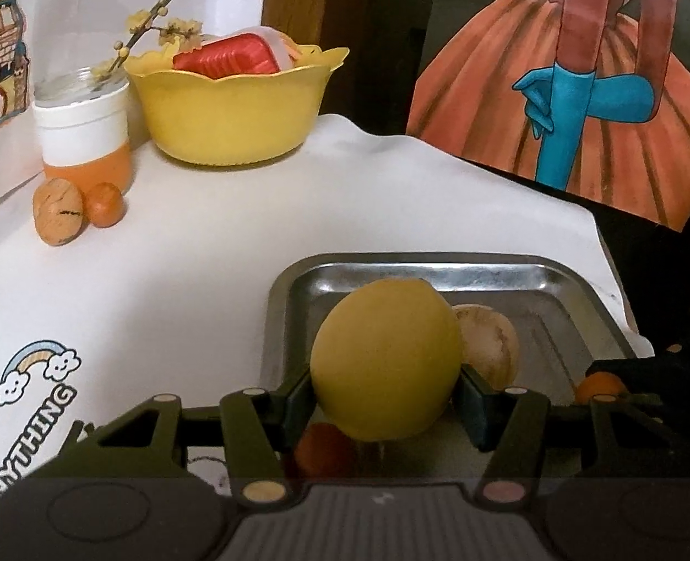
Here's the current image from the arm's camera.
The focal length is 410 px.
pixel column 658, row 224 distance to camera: 61 cm.
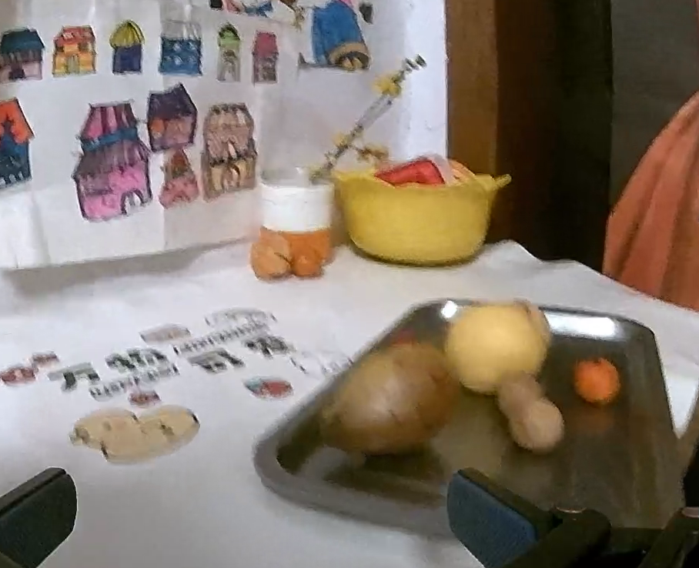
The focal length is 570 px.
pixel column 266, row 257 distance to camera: 58 cm.
